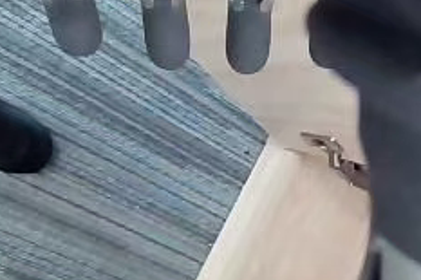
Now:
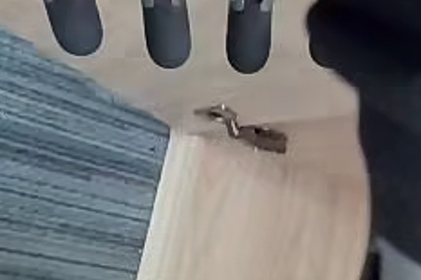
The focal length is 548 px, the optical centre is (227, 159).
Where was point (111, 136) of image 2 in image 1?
[212, 133]
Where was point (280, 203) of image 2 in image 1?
[354, 236]
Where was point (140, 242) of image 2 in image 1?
[212, 237]
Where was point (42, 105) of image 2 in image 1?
[159, 90]
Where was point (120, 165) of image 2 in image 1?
[213, 160]
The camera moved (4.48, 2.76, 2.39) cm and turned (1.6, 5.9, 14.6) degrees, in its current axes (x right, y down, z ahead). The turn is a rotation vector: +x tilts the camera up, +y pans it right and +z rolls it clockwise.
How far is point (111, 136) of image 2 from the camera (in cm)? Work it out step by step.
In image 1: (212, 133)
Lens distortion: small
Corrected for the turn = (212, 133) rotated by (-1.6, -5.9, -14.6) degrees = (152, 160)
Parallax in x = 152 - 111 = 41 px
Pixels from centre = 152 - 227 = -75 px
Depth = (focal length * move right - pixels from centre * move ahead) / parallax = (548 * 4.48 - (-75) * 2.39) / 41 = (2455.04 - (-179.25)) / 41 = 2634.29 / 41 = 64.3 cm
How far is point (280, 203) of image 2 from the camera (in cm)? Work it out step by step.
In image 1: (354, 236)
Lens distortion: small
Corrected for the turn = (354, 236) rotated by (-1.6, -5.9, -14.6) degrees = (313, 223)
Parallax in x = 313 - 280 = 33 px
Pixels from centre = 313 - 227 = 86 px
Depth = (focal length * move right - pixels from centre * move ahead) / parallax = (548 * 4.48 - 86 * 2.39) / 33 = (2455.04 - 205.54) / 33 = 2249.5 / 33 = 68.2 cm
